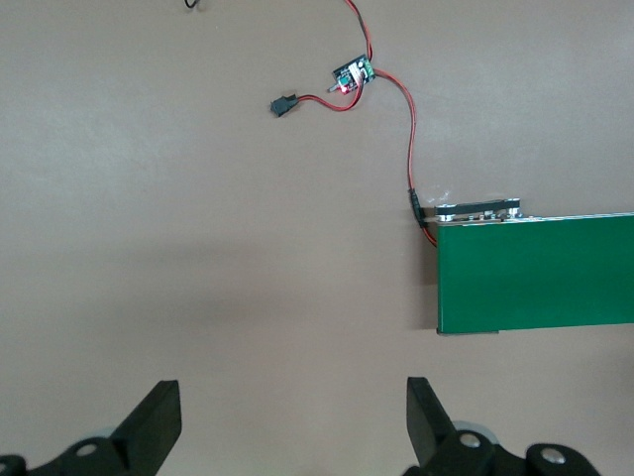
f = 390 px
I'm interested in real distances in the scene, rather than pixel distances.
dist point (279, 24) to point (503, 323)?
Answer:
50.7 centimeters
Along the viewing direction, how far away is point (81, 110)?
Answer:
54.9 centimeters
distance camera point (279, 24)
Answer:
52.1 centimeters
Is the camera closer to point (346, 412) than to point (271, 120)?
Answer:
No
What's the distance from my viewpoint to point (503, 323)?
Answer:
51.3 centimeters
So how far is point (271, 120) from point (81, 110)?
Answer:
27.6 centimeters
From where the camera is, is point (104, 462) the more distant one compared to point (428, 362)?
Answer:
No
